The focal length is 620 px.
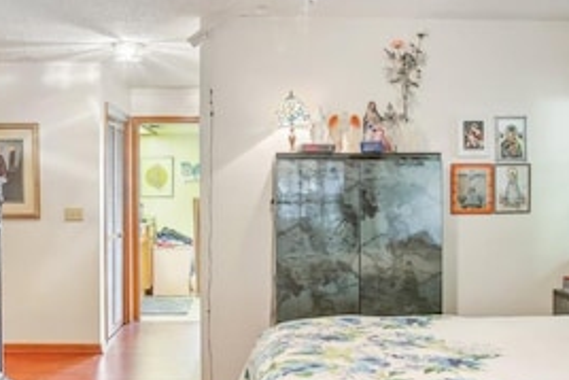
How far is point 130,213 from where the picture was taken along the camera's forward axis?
6.24 metres

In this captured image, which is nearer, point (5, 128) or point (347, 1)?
point (347, 1)

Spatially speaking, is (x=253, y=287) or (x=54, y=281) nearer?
(x=253, y=287)

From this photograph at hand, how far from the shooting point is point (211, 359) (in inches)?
153

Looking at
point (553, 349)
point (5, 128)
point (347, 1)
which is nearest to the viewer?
point (553, 349)

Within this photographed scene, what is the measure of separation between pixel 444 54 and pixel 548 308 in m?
1.83

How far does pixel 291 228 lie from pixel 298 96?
0.89 metres

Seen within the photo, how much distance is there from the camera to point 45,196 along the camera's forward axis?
17.0 feet

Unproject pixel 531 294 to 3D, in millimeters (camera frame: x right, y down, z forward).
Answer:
(1653, 702, 4110)

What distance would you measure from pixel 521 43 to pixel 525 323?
7.51 feet

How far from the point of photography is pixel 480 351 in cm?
210

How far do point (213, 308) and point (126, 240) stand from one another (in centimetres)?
262

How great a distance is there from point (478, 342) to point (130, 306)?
479 centimetres

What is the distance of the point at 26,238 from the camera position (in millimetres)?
5147

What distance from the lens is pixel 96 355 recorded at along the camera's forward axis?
5.02 metres

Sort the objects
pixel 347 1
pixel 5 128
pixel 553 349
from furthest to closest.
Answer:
pixel 5 128 > pixel 347 1 > pixel 553 349

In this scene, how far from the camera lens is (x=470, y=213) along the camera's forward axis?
4.10 m

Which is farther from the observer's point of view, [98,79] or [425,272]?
[98,79]

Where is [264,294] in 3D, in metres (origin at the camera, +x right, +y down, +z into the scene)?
(-0.13, 0.68, 3.96)

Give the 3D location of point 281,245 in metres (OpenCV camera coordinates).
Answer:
(-0.02, 0.34, 3.70)

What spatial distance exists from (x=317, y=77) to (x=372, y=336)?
6.98 feet

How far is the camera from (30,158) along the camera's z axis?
16.9 ft

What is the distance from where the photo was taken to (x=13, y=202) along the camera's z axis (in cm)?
515
